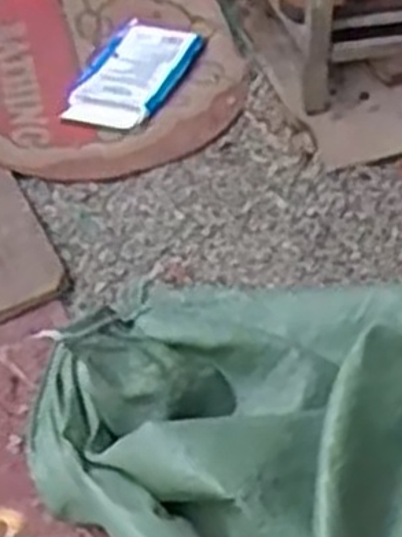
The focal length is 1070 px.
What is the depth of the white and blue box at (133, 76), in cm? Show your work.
Opposite edges: (61, 118), (204, 38)
Actual size ≈ 22.2 cm
Apparent size = √((204 − 61)² + (118 − 38)²) = 164 px
Depth = focal length × actual size / apparent size = 1070 × 22.2 / 164 = 144.8 cm
